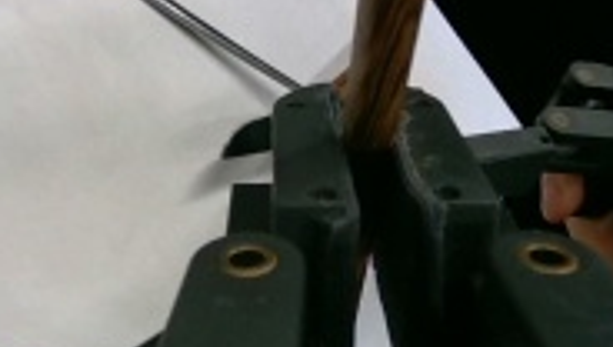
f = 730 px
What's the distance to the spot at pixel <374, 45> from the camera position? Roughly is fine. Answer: About 8 cm
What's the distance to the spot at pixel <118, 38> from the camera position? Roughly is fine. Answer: About 26 cm
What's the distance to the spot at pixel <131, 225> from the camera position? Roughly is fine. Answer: About 23 cm
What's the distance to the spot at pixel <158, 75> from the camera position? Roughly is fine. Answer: About 27 cm
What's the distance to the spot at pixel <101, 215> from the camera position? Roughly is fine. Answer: About 22 cm
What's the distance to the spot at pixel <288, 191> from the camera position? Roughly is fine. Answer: About 8 cm
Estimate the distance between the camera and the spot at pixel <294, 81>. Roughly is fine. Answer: About 33 cm
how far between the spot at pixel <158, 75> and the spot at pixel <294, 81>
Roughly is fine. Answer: About 8 cm
